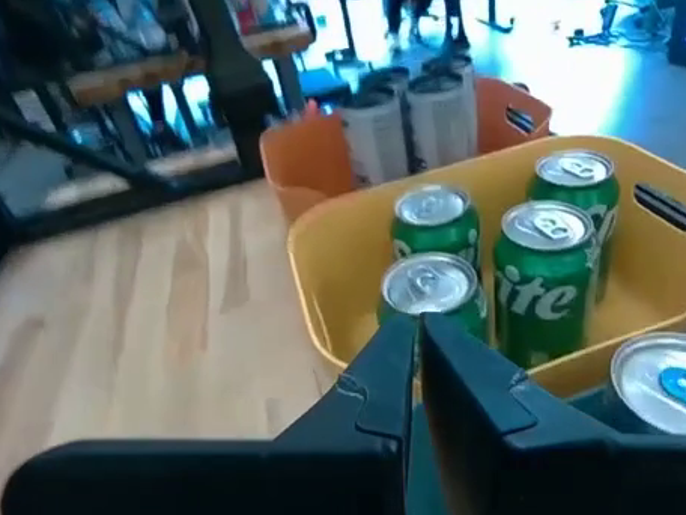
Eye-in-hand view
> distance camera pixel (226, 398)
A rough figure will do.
It's about 0.41 metres away.
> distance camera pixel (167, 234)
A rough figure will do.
It's about 0.65 metres away.
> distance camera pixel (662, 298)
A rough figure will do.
It's about 0.36 metres away.
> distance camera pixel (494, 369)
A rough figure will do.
It's about 0.07 metres away.
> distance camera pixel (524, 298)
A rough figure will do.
It's about 0.29 metres away.
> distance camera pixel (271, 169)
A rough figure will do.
It's about 0.51 metres away.
